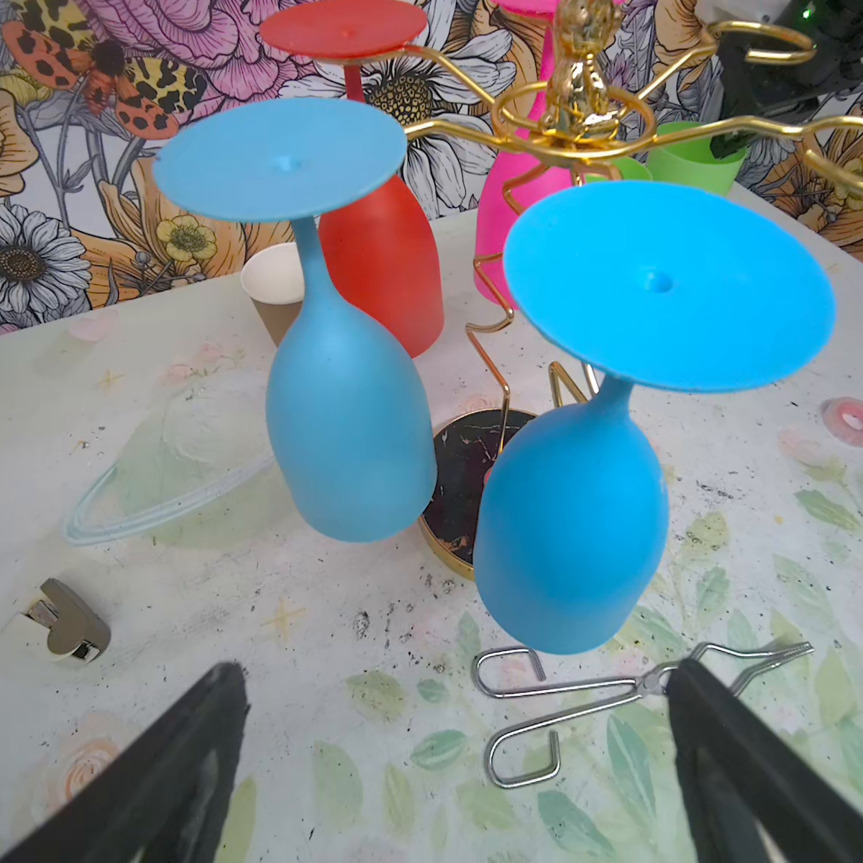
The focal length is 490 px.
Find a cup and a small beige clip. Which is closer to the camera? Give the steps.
Cup: pixel (684, 163), depth ≈ 42.5 cm
Small beige clip: pixel (55, 618), depth ≈ 33.9 cm
Compare the depths: 33.9 < 42.5
Closer to the camera: small beige clip
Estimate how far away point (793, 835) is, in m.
0.07
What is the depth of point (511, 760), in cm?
31.4
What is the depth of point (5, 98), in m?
0.44
